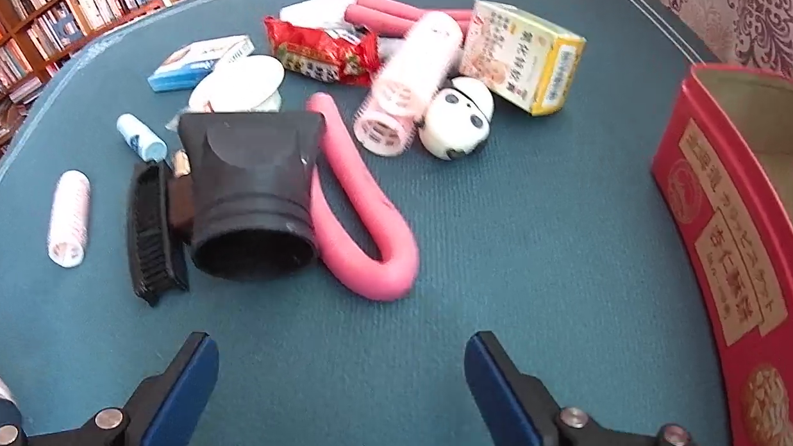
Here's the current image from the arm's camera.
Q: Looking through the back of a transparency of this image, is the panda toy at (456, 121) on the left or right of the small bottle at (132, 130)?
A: left
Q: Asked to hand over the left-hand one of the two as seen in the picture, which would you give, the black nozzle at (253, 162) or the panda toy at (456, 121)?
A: the black nozzle
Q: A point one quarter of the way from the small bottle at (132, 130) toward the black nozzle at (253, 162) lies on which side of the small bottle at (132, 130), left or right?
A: right
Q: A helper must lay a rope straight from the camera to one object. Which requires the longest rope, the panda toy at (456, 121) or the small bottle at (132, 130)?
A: the small bottle
